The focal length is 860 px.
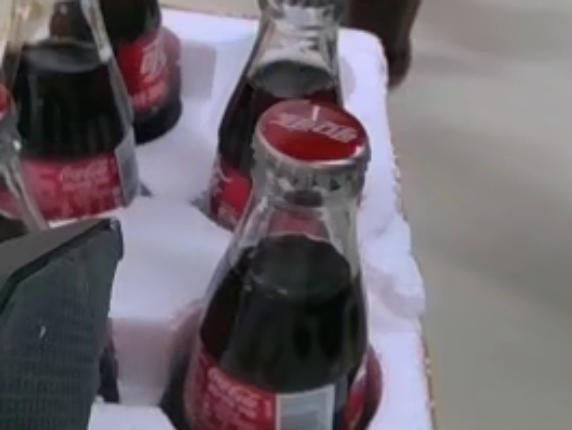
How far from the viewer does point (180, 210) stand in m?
0.312

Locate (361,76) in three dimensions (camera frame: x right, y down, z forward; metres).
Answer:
(0.035, -0.063, 0.388)

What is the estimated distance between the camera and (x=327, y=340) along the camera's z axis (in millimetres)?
224

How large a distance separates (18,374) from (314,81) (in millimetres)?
228

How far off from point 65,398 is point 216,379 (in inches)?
5.86

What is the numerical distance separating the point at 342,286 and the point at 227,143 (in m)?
0.102

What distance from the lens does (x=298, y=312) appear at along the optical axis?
0.218 meters

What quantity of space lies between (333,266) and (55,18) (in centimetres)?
13.2

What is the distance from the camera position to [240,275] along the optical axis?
8.66 inches

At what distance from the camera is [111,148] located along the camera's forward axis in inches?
12.08

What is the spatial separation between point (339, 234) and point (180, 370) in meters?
0.080

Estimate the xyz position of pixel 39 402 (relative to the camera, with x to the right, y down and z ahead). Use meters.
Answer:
(-0.022, 0.017, 0.079)

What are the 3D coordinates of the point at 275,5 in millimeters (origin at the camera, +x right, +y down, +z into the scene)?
(-3, -68, 276)

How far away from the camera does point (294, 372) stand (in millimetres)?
225

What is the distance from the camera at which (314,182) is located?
200mm

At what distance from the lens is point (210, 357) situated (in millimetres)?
233

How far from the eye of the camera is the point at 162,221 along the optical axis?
307 millimetres
